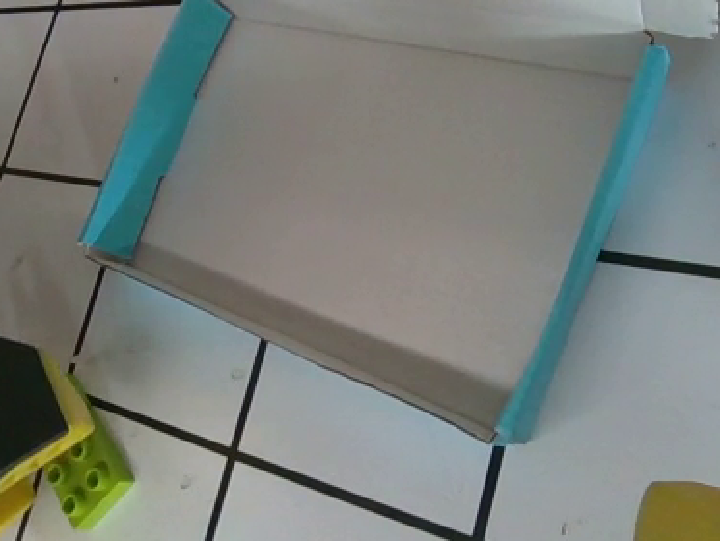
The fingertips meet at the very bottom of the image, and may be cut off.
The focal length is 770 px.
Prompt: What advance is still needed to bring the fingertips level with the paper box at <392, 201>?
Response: 8.0 inches

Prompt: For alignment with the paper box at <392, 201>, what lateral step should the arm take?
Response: 1.7 inches to the right

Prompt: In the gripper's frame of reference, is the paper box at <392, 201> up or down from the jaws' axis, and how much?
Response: 1.7 inches down

